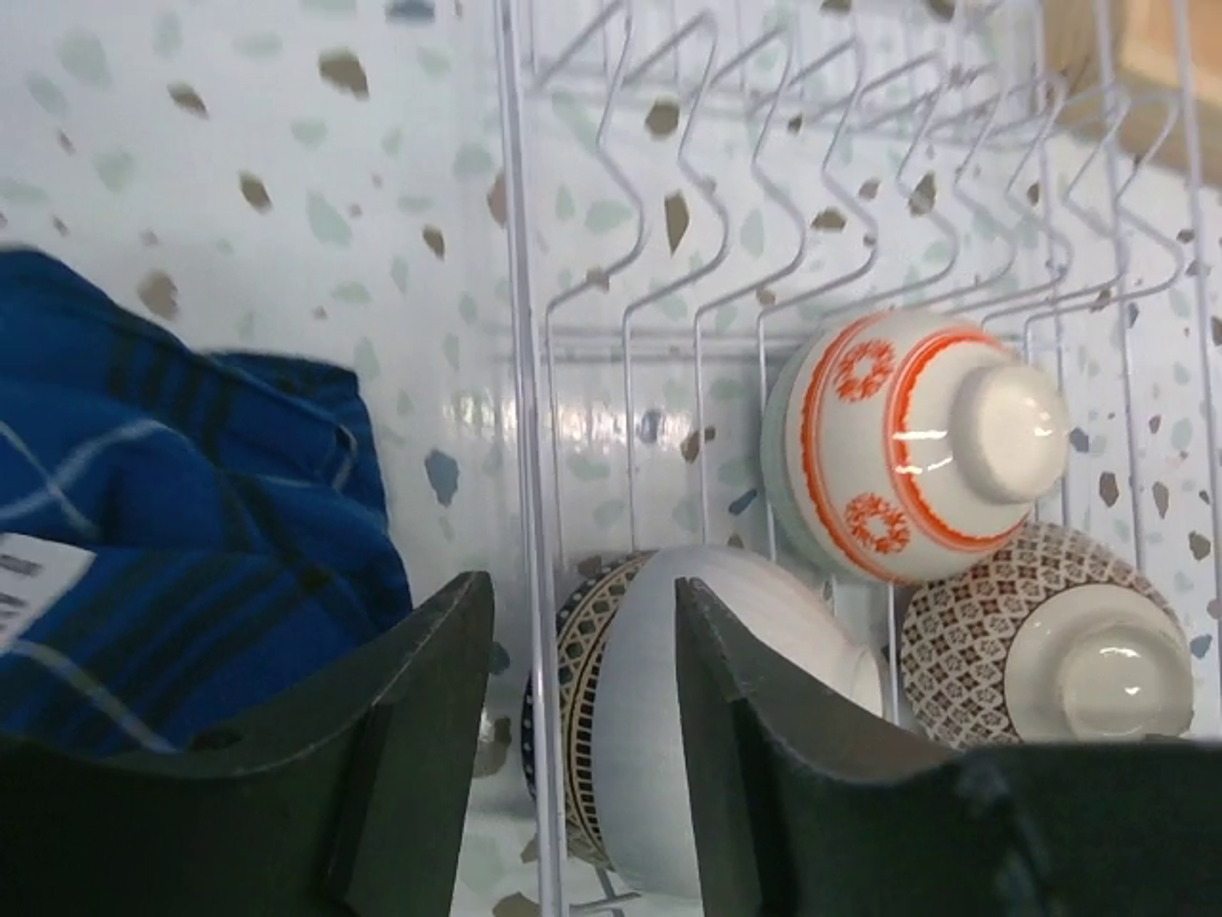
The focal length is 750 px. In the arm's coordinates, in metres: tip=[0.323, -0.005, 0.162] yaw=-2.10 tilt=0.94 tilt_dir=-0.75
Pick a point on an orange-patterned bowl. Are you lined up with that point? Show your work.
Orange-patterned bowl: pixel (913, 444)
Where the gripper would land if it went straight down: (486, 550)
Offset right in the image ~ 0.136 m
Offset up in the image ~ 0.039 m
Image right, in the arm's axes = (cos(yaw), sin(yaw)) = (cos(-2.10), sin(-2.10)) = (-0.505, -0.863)
Image up, in the arm's axes = (-sin(yaw), cos(yaw)) = (0.863, -0.505)
Move = offset right * image right + offset up * image up = 0.136 * (-0.505, -0.863) + 0.039 * (0.863, -0.505) = (-0.035, -0.137) m
New position = tip + move = (0.323, -0.005) + (-0.035, -0.137) = (0.288, -0.142) m
Length of the move = sqrt((-0.035)**2 + (-0.137)**2) = 0.141 m
Lined up (within 0.02 m)? 0.141 >= 0.02, so no
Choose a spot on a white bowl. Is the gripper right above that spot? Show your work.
White bowl: pixel (642, 803)
Where the gripper would land if it went straight down: (486, 550)
Offset right in the image ~ 0.033 m
Offset up in the image ~ -0.066 m
Image right, in the arm's axes = (cos(yaw), sin(yaw)) = (cos(-2.10), sin(-2.10)) = (-0.505, -0.863)
Image up, in the arm's axes = (-sin(yaw), cos(yaw)) = (0.863, -0.505)
Move = offset right * image right + offset up * image up = 0.033 * (-0.505, -0.863) + (-0.066) * (0.863, -0.505) = (-0.074, 0.005) m
New position = tip + move = (0.323, -0.005) + (-0.074, 0.005) = (0.249, 0.000) m
Length of the move = sqrt((-0.074)**2 + 0.005**2) = 0.074 m
Lined up (within 0.02 m)? 0.074 >= 0.02, so no
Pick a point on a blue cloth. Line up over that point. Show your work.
Blue cloth: pixel (218, 478)
Where the gripper would land if it went straight down: (486, 550)
Offset right in the image ~ -0.076 m
Offset up in the image ~ 0.023 m
Image right, in the arm's axes = (cos(yaw), sin(yaw)) = (cos(-2.10), sin(-2.10)) = (-0.505, -0.863)
Image up, in the arm's axes = (-sin(yaw), cos(yaw)) = (0.863, -0.505)
Move = offset right * image right + offset up * image up = -0.076 * (-0.505, -0.863) + 0.023 * (0.863, -0.505) = (0.058, 0.054) m
New position = tip + move = (0.323, -0.005) + (0.058, 0.054) = (0.381, 0.049) m
Length of the move = sqrt(0.058**2 + 0.054**2) = 0.079 m
Lined up before moving (within 0.02 m)? 0.079 >= 0.02, so no
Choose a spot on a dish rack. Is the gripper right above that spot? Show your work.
Dish rack: pixel (760, 172)
Where the gripper would land if it went straight down: (486, 550)
Offset right in the image ~ 0.122 m
Offset up in the image ~ 0.170 m
Image right, in the arm's axes = (cos(yaw), sin(yaw)) = (cos(-2.10), sin(-2.10)) = (-0.505, -0.863)
Image up, in the arm's axes = (-sin(yaw), cos(yaw)) = (0.863, -0.505)
Move = offset right * image right + offset up * image up = 0.122 * (-0.505, -0.863) + 0.170 * (0.863, -0.505) = (0.085, -0.191) m
New position = tip + move = (0.323, -0.005) + (0.085, -0.191) = (0.408, -0.196) m
Length of the move = sqrt(0.085**2 + (-0.191)**2) = 0.209 m
Lined up (within 0.02 m)? 0.209 >= 0.02, so no
